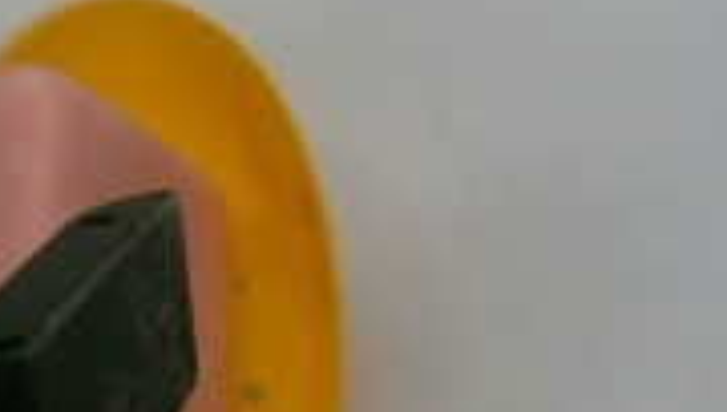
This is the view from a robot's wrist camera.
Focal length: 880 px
**Question:** I want to know how far the yellow-orange dish seen at <276, 208> is from the camera. I need it in centimeters. Reply in plain English.
**Answer:** The depth is 17.8 cm.

**Question:** I want to know how far the spot at pixel <628, 22> is from the camera. I need it in centimeters. Reply in plain English.
**Answer:** The depth is 24.8 cm.

**Question:** I want to know how far the spot at pixel <664, 171> is from the camera. I need it in centimeters. Reply in plain English.
**Answer:** The depth is 22.5 cm.

**Question:** I want to know how far the spot at pixel <579, 397> is from the camera. I need it in centimeters. Reply in plain English.
**Answer:** The depth is 19.6 cm.

**Question:** I want to know how far the spot at pixel <361, 369> is from the camera. I need it in centimeters. Reply in plain English.
**Answer:** The depth is 20.0 cm.

**Question:** I want to know how far the spot at pixel <397, 345> is from the camera. I need it in centimeters. Reply in plain English.
**Answer:** The depth is 20.2 cm.

**Question:** what depth is the spot at pixel <466, 208> at
I need it in centimeters. Reply in plain English.
**Answer:** Maybe 21.9 cm.

**Question:** What's the range from the camera to the spot at pixel <559, 38>? I need it in centimeters. Reply in plain English.
**Answer:** Somewhere near 24.5 cm.

